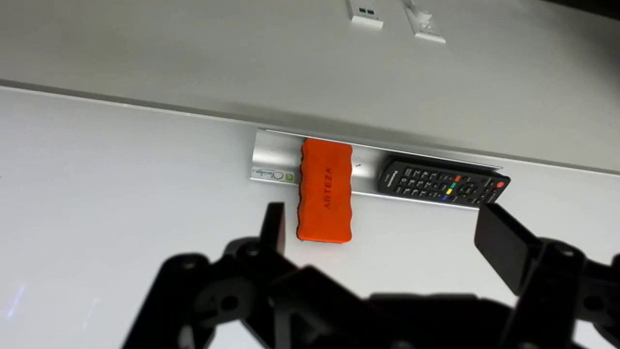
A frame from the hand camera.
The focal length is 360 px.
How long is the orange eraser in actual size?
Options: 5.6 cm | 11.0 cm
11.0 cm
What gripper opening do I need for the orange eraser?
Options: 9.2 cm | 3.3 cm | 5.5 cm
5.5 cm
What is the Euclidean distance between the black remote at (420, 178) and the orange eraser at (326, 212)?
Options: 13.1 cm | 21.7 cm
13.1 cm
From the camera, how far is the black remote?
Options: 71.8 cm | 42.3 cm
42.3 cm
